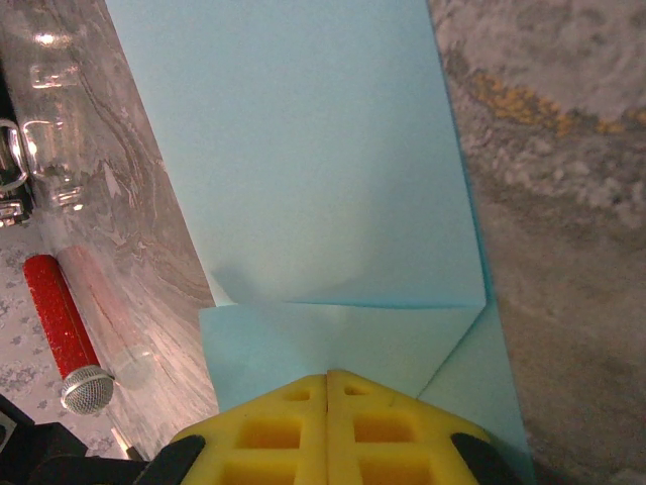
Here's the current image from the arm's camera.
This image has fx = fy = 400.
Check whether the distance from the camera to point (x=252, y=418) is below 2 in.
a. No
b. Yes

a

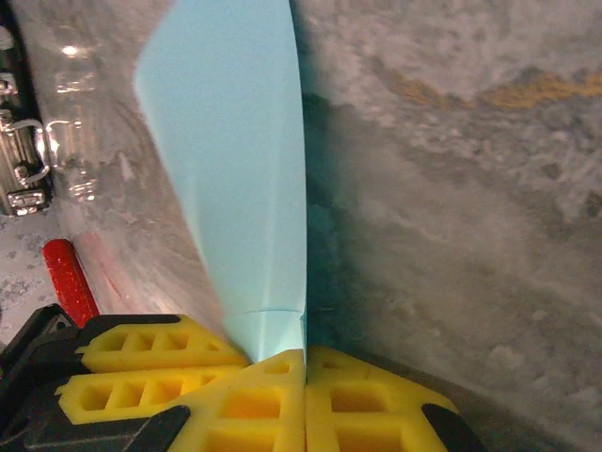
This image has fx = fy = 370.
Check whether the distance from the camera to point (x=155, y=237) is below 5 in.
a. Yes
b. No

b

